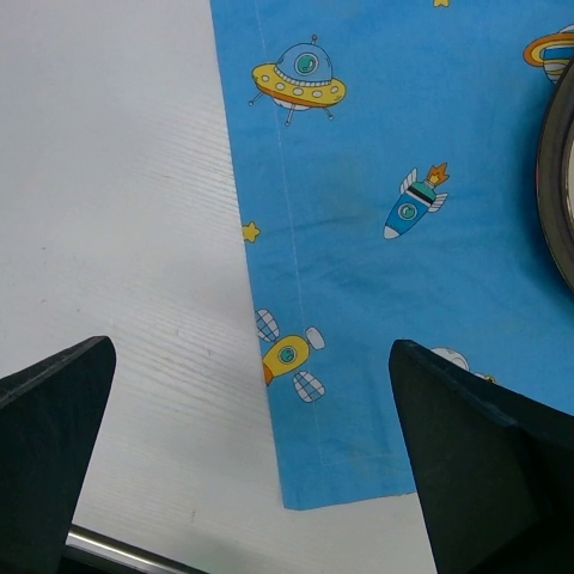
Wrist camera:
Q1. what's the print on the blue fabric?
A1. It has a cartoon space print with a flying saucer, a rocket, a satellite-like craft and yellow stars.

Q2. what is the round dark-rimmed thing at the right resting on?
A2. It looks to be resting on the blue cloth.

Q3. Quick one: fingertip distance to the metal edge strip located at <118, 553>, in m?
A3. 0.242m

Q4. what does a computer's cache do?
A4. It keeps frequently used data close at hand so it can be accessed faster.

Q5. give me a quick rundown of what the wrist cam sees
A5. A blue printed cloth is spread on a pale, light-coloured surface, with a dark-rimmed round object partly in view at the right edge. Two dark gripper fingers come in from the lower left and lower right. A shiny metal strip shows at the bottom left.

